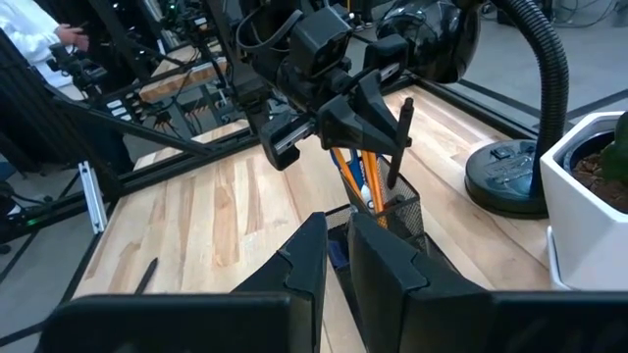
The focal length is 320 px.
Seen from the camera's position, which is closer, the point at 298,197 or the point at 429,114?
the point at 298,197

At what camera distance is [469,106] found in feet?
1.868

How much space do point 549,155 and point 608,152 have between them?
35 millimetres

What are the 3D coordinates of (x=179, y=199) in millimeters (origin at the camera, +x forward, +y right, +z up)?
(631, -263, -52)

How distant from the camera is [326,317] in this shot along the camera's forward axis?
0.342 meters

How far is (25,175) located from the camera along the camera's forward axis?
3593 millimetres

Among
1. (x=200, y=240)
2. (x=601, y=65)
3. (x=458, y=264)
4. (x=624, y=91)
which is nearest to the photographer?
(x=458, y=264)

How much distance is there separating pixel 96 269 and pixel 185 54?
1.648m

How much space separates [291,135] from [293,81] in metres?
0.061

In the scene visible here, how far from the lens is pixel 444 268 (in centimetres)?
6.9

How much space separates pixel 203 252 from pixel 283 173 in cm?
20.1

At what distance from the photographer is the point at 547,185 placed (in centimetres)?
25.7

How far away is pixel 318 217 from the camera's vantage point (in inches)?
3.98

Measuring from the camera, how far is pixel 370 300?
0.274 feet

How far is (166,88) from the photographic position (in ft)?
5.170

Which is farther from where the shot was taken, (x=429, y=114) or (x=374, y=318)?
(x=429, y=114)

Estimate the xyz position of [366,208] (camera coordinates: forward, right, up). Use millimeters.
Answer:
(342, 58, -38)

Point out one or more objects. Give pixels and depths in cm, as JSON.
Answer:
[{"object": "dark pen", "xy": [401, 138], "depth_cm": 28.6}]
